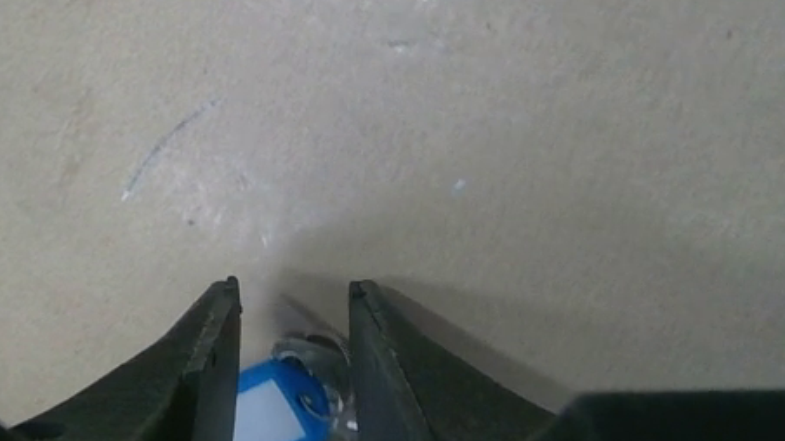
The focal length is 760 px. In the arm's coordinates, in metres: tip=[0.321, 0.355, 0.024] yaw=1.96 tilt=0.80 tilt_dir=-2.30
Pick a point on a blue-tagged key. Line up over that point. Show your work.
Blue-tagged key: at (283, 422)
Spot straight below the gripper: (316, 271)
Error right in the image ≈ -0.005 m
Error up in the image ≈ -0.031 m
Image right, in the arm's axes = (cos(yaw), sin(yaw)) = (cos(1.96), sin(1.96)) = (-0.379, 0.925)
Image up, in the arm's axes = (-sin(yaw), cos(yaw)) = (-0.925, -0.379)
Move = error right · image right + error up · image up = -0.005 · (-0.379, 0.925) + (-0.031) · (-0.925, -0.379) = (0.031, 0.007) m
Goal = tip + move = (0.321, 0.355) + (0.031, 0.007) = (0.352, 0.362) m
Distance to move = √(0.031² + 0.007²) = 0.032 m
Lined up before the move (within 0.02 m)? 0.032 ≥ 0.02, so no
